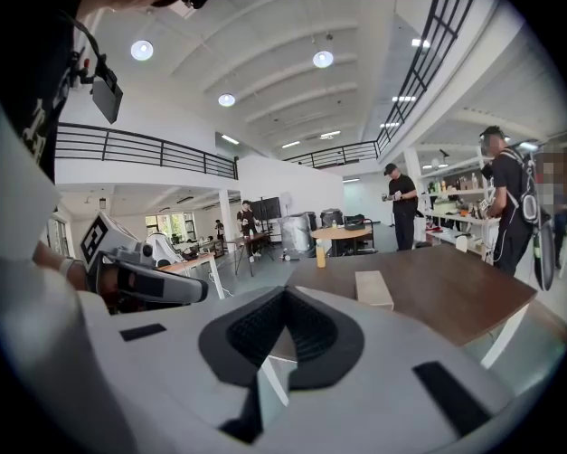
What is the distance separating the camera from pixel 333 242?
239.2 centimetres

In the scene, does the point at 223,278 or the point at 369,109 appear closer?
the point at 223,278

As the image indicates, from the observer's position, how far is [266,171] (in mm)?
4605

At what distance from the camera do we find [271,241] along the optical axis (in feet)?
15.785

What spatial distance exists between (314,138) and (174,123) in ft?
19.696

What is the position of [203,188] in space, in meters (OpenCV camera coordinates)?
(-2.610, -1.243, 4.007)

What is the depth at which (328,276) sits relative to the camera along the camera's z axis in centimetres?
74.4

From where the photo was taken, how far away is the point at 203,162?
3.807 m

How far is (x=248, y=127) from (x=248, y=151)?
3.796 feet

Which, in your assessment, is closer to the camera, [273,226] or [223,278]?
[223,278]

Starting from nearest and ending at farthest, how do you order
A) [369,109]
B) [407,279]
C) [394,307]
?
[394,307]
[407,279]
[369,109]

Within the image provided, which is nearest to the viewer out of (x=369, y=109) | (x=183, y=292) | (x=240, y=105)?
(x=183, y=292)

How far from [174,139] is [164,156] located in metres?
0.698

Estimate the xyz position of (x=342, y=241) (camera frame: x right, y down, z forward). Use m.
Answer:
(1.337, 0.346, 2.955)

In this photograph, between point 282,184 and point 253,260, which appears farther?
point 282,184

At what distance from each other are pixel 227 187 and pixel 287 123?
411.9cm

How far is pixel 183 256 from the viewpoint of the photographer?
1426 mm

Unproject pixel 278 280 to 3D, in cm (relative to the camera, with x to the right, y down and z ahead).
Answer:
(-8.0, 94.1, 229.9)

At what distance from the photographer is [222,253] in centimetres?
468.5

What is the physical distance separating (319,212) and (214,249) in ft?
12.468

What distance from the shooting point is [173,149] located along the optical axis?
287.8 cm

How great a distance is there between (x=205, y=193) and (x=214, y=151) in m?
1.647

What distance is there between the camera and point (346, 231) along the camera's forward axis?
201.0 cm
